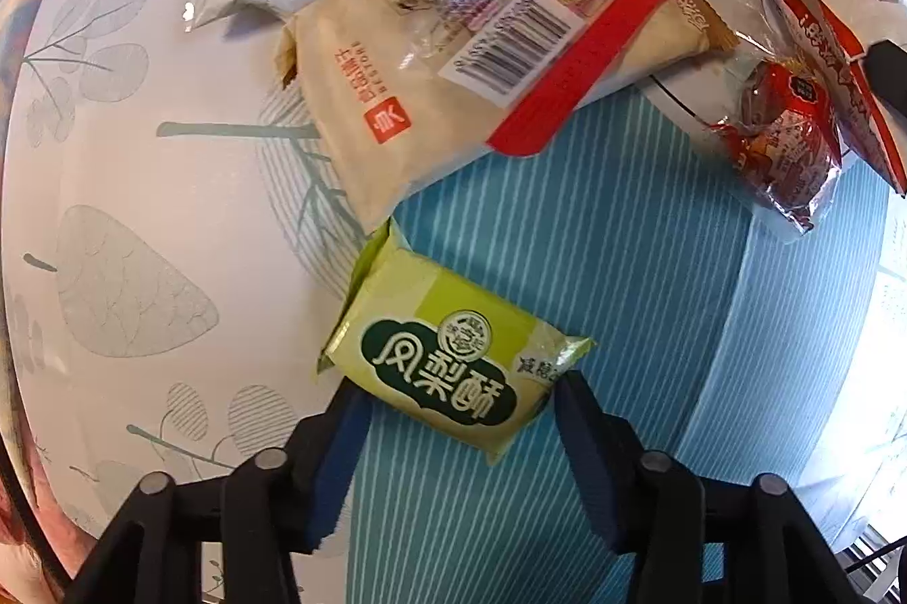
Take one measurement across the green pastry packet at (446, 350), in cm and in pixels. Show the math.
True size ≈ 3.9 cm
Opposite edges: (408, 414), (483, 289)
Size in the image = √((483 - 408)² + (414 - 289)²) = 146 px
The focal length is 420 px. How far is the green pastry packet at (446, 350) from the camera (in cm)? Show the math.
Depth = focal length × true size / size in the image = 420 × 3.9 / 146 = 11.2 cm
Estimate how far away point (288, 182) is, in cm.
11.1
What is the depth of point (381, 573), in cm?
14.3
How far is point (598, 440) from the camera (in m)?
0.079
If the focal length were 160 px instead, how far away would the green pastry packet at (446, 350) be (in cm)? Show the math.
Depth = focal length × true size / size in the image = 160 × 3.9 / 146 = 4.3 cm
